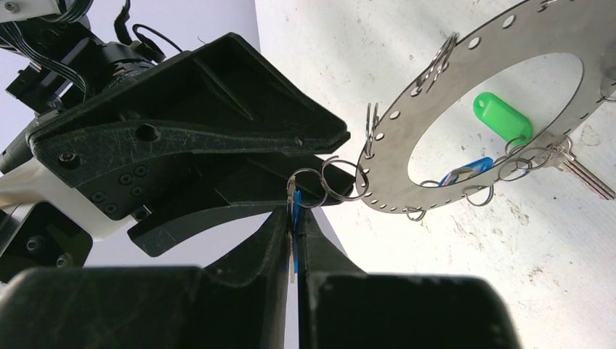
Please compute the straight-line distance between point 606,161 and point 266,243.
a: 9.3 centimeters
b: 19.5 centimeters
b: 19.5 centimeters

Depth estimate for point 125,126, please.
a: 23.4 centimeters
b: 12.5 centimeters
b: 12.5 centimeters

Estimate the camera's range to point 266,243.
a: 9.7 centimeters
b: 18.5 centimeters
a: 9.7 centimeters

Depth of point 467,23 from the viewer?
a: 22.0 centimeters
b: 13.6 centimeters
a: 22.0 centimeters

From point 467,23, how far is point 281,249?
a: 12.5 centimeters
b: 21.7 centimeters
b: 21.7 centimeters

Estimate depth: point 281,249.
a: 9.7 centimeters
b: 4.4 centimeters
a: 9.7 centimeters

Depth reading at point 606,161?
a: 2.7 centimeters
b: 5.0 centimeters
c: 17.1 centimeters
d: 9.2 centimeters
c: 17.1 centimeters

